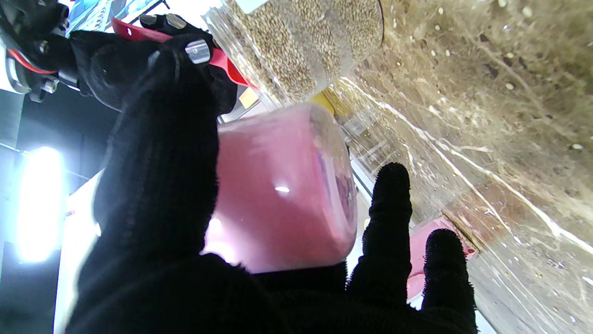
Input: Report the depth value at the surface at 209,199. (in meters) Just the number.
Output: 0.07
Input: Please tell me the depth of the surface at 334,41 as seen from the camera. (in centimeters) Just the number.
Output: 15
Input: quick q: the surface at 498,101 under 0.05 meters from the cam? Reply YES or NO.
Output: NO
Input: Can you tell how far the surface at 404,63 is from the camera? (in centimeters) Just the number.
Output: 16
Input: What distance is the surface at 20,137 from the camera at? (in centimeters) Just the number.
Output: 207
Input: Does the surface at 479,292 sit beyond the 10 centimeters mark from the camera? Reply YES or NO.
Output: YES
